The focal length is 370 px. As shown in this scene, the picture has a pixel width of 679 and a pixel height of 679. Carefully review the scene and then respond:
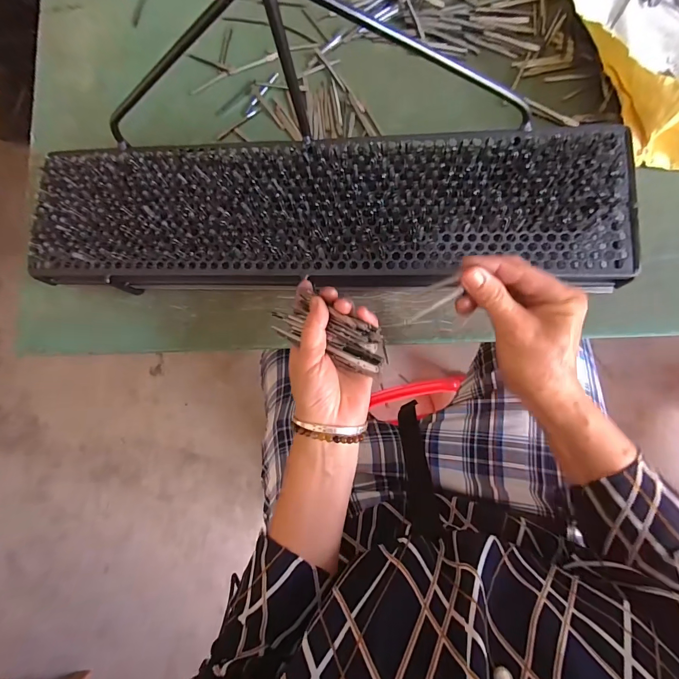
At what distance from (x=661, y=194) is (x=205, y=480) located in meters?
1.154

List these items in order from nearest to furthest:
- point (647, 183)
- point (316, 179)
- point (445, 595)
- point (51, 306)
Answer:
1. point (445, 595)
2. point (316, 179)
3. point (647, 183)
4. point (51, 306)

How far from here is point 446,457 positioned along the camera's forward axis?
42.7 cm

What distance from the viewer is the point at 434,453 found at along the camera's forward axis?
0.432 meters

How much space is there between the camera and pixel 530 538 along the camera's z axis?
0.333 metres

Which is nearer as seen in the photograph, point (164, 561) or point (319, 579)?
point (319, 579)

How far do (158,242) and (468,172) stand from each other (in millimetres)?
310

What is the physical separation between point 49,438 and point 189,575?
58.7 centimetres

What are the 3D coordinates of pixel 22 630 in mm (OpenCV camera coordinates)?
(-951, 874, 1102)

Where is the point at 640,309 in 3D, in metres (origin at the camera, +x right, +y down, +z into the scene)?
(0.321, -0.031, 0.392)

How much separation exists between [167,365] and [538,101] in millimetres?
1042

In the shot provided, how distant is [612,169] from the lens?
1.080 feet

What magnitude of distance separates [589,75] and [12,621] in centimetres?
185.0

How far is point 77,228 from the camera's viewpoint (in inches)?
15.04

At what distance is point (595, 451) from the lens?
0.877ft

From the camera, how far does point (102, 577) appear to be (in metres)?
1.101

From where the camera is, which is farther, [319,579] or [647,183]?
[647,183]

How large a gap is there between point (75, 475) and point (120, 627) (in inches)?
19.19

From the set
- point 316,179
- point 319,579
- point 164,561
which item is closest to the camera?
point 319,579

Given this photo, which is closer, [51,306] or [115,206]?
[115,206]

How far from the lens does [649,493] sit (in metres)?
0.261

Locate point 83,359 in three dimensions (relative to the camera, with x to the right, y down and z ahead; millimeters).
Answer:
(-759, 60, 1092)

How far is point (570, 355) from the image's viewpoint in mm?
264
